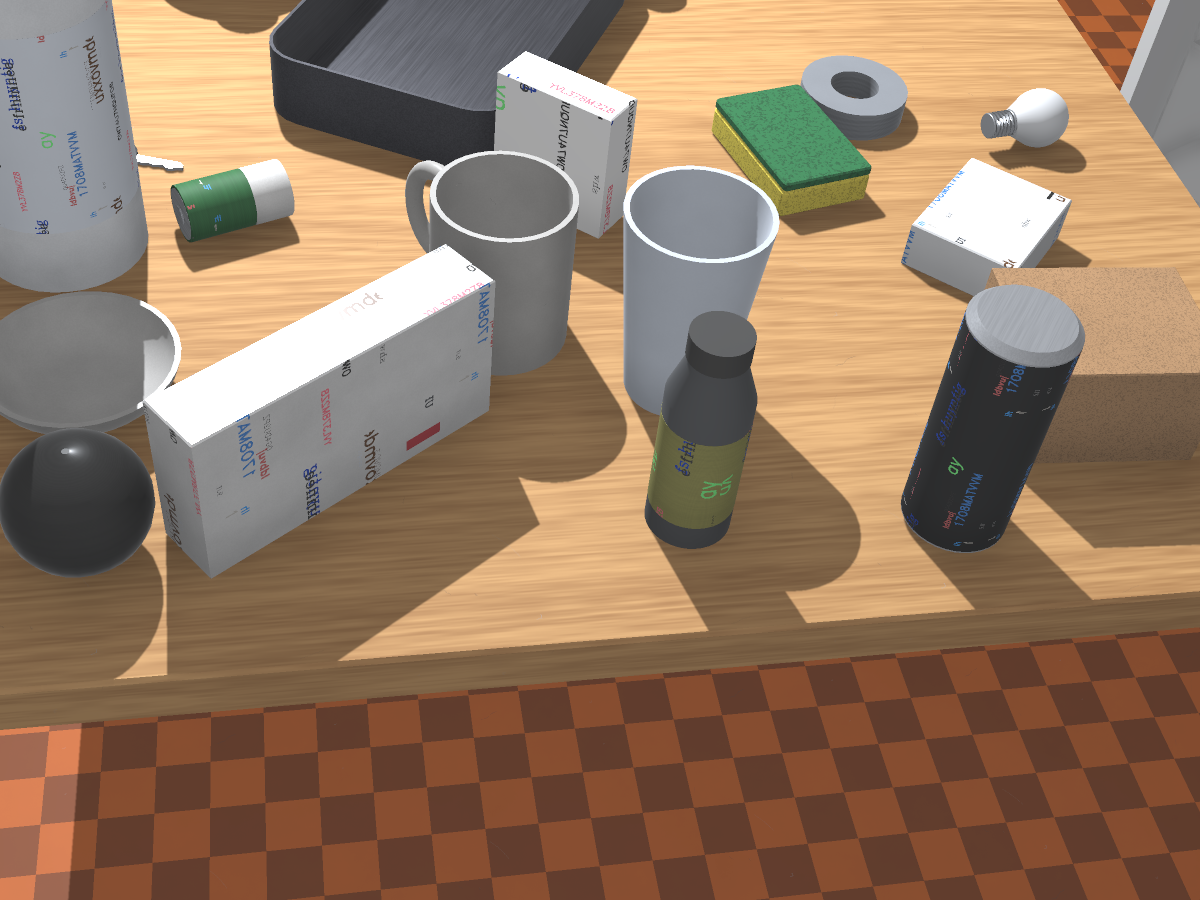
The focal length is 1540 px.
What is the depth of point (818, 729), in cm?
145.3
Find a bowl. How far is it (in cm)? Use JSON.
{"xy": [84, 361], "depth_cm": 78.9}
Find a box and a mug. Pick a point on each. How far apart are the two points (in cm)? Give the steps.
Box: pixel (569, 132), depth ≈ 86.3 cm
Mug: pixel (513, 264), depth ≈ 76.1 cm
Offset in the image plane ≈ 9.0 cm
Depth offset = 86.3 − 76.1 = 10.2 cm
Straight-line distance = √(offset in the image plane² + depth offset²) = √(9.0² + 10.2²) = 13.6 cm
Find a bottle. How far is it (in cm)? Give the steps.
Position in the image: (703, 433)
Opposite edges: (659, 422), (749, 437)
Apparent size = √((749 − 659)² + (437 − 422)²) = 91 px
True size ≈ 4.1 cm
Distance = focal length × true size ÷ apparent size = 1540 × 4.1 ÷ 91 = 69.4 cm
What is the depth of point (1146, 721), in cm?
149.3
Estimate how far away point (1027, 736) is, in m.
1.468
